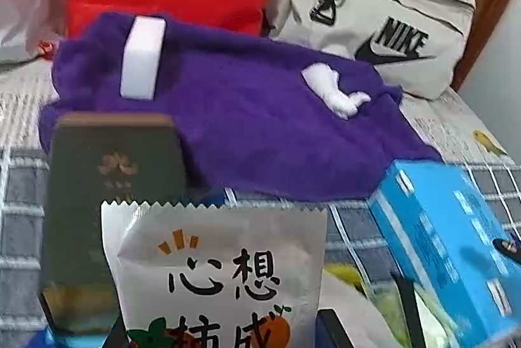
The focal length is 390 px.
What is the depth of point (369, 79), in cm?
43.1
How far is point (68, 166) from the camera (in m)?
0.197
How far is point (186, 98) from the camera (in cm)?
35.5
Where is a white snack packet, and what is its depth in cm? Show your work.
Position in the image: (218, 289)
Opposite edges: (121, 311), (315, 315)
Apparent size = sqrt((315 - 121)^2 + (315 - 311)^2) = 194 px
Actual size: about 5.4 cm
Depth = focal length * actual size / apparent size = 390 * 5.4 / 194 = 10.9 cm
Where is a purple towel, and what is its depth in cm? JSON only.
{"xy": [320, 160], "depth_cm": 28.8}
